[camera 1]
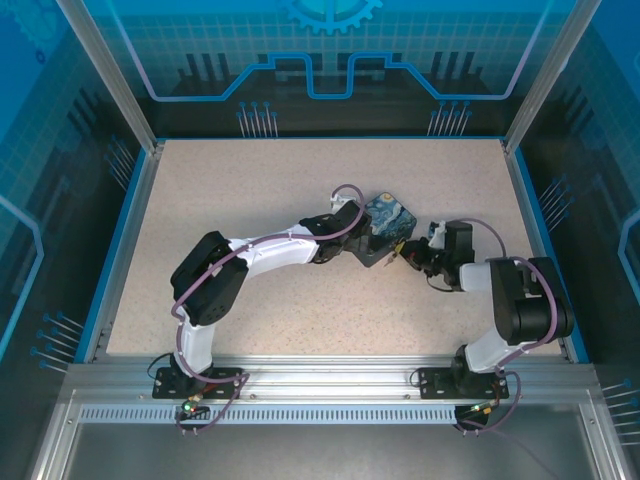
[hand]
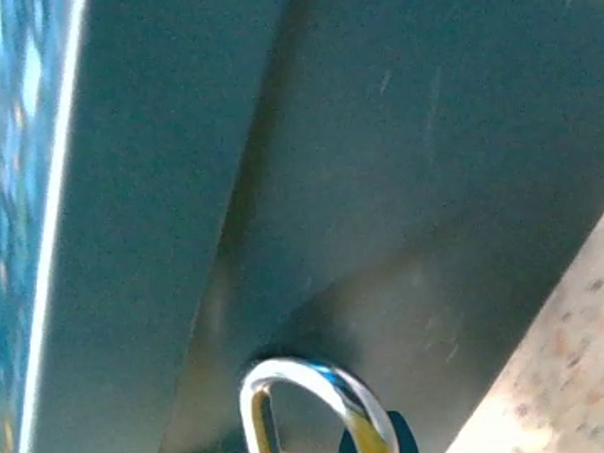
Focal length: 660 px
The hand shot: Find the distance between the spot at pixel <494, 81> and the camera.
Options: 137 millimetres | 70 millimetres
70 millimetres
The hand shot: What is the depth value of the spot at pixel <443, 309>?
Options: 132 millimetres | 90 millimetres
90 millimetres
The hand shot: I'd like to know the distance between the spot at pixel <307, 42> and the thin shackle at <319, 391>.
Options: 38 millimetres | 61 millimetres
38 millimetres
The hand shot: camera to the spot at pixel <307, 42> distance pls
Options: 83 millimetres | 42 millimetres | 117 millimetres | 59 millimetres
59 millimetres
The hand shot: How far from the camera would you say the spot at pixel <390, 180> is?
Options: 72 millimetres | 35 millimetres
72 millimetres
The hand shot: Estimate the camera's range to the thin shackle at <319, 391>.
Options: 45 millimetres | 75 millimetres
75 millimetres
